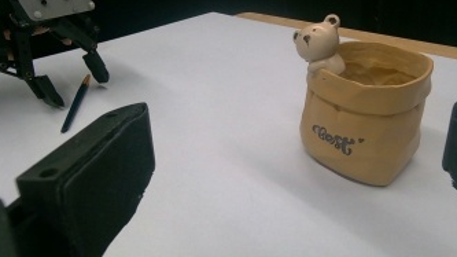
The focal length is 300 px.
Q: Grasp planning: width of the tan bag-shaped pot?
A: 72 mm
Q: How far into the scene is the pencil, counting from the camera?
A: 339 mm
